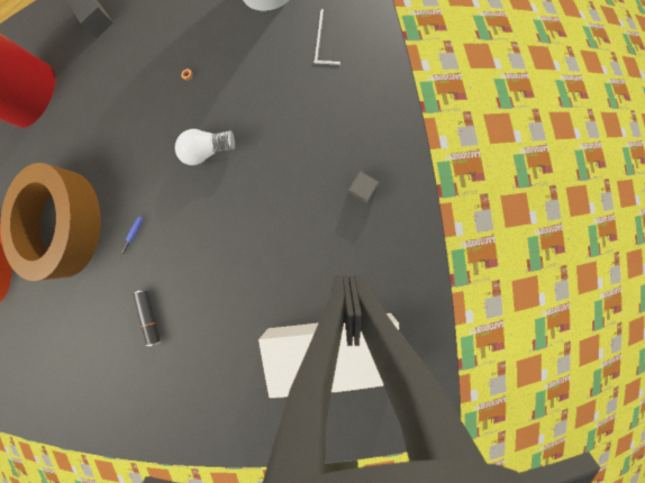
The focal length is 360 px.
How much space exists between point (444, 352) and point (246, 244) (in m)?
0.198

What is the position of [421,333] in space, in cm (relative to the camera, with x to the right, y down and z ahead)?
(8.6, 8.0, 29.4)

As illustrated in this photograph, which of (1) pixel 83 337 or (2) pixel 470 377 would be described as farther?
(2) pixel 470 377

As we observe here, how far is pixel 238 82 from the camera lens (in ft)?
0.996

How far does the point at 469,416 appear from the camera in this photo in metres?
1.111

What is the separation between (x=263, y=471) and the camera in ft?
3.734

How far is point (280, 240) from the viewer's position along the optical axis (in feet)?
0.984

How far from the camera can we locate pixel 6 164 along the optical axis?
1.035 feet

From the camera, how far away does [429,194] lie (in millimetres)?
295

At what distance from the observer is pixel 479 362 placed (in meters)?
1.114

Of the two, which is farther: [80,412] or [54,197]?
[80,412]

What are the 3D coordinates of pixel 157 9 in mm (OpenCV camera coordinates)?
(-187, -258, 309)

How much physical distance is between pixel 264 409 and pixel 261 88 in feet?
0.966

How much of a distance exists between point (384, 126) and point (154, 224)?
22.7 centimetres

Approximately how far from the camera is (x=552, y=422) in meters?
1.095

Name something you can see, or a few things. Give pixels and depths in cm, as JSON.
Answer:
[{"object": "bulb", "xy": [201, 145], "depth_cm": 27.7}, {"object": "battery", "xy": [146, 318], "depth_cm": 29.1}, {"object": "block", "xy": [363, 187], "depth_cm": 27.9}, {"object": "plug", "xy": [133, 233], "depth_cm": 30.0}, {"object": "nut", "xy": [189, 76], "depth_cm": 30.1}, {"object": "hex key", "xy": [318, 43], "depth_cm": 29.8}]

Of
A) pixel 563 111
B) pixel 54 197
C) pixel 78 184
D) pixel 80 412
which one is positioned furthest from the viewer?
pixel 563 111

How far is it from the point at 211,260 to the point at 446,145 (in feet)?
3.396
